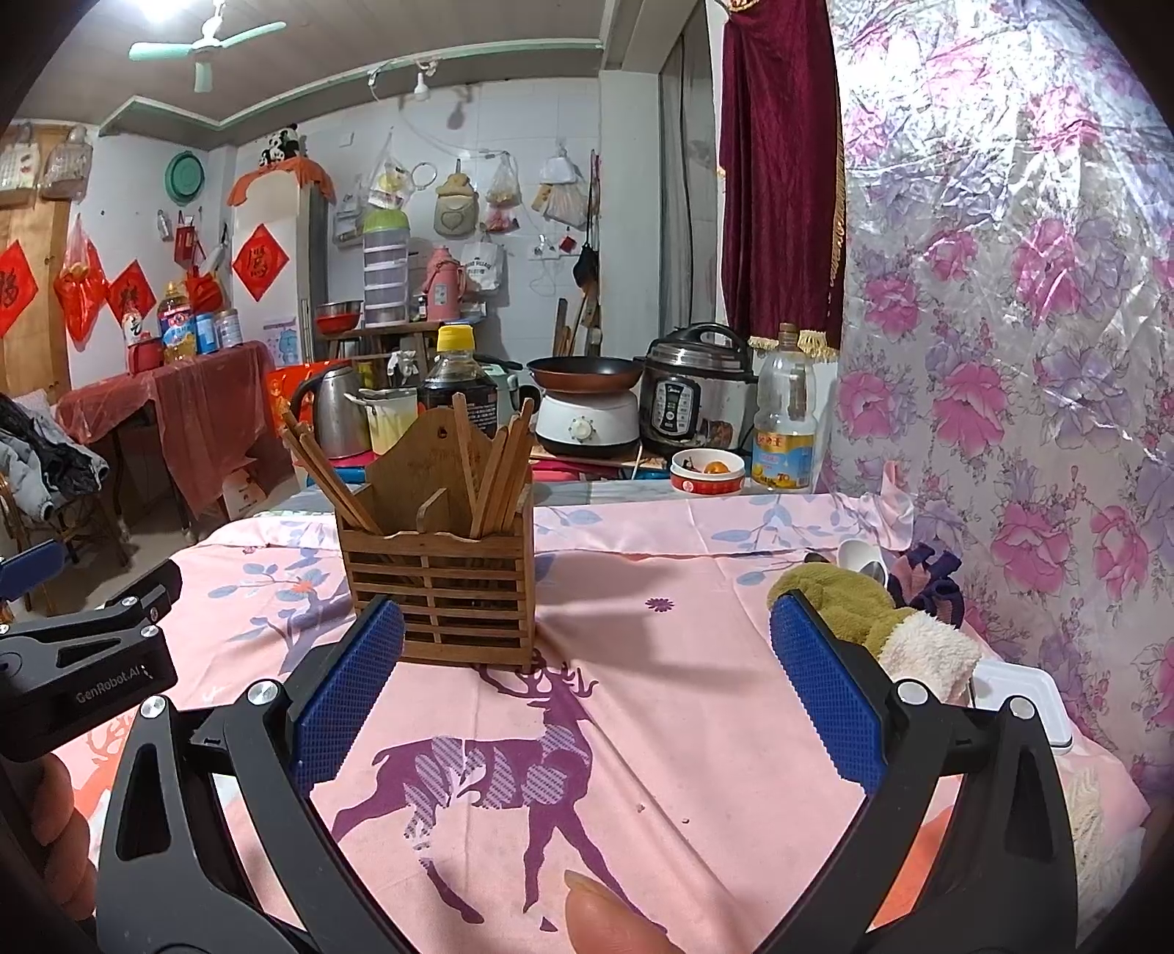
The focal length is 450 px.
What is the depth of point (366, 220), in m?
1.818
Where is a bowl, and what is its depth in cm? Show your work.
Location: (711, 485)
Edge pixels: (670, 471), (745, 471)
Size in the image = 745 - 670 = 75 px
Physical size: about 11.6 cm
Depth = focal length * physical size / size in the image = 450 * 11.6 / 75 = 69.6 cm
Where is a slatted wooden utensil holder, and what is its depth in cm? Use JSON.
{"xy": [462, 594], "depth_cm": 31.3}
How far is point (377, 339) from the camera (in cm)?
198.3
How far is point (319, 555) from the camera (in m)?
0.497
